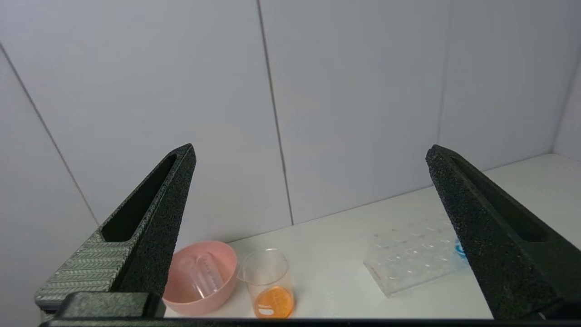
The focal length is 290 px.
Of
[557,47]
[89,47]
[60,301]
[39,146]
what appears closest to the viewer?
[60,301]

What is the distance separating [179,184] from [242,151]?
506mm

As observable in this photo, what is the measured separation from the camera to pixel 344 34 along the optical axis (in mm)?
557

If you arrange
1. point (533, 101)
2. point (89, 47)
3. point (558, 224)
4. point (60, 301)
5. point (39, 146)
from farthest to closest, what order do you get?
point (533, 101) > point (558, 224) > point (39, 146) > point (89, 47) > point (60, 301)

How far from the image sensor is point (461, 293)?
50.6 centimetres

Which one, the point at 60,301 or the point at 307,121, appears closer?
the point at 60,301

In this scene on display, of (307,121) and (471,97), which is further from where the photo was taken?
(471,97)

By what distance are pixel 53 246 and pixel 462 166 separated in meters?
0.745

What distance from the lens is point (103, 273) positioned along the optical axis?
6.6 cm

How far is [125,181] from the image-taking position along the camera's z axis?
1.878 ft

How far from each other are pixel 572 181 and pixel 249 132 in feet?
2.620

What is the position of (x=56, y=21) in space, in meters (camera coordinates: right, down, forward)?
(-0.355, -0.215, 0.445)

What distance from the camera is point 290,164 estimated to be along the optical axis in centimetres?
64.7

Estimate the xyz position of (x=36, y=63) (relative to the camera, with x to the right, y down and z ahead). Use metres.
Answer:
(-0.400, -0.156, 0.461)

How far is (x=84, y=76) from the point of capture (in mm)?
484

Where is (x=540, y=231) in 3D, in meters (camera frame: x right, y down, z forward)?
(0.065, 0.018, 0.075)

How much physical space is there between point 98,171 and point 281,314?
43.0 cm

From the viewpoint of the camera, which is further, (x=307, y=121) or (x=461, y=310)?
(x=307, y=121)

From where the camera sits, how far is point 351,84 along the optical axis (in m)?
0.602

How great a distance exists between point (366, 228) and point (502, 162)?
1.519ft

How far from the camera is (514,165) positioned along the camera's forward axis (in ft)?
2.657

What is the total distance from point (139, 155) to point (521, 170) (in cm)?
94.2

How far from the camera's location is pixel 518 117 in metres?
0.753
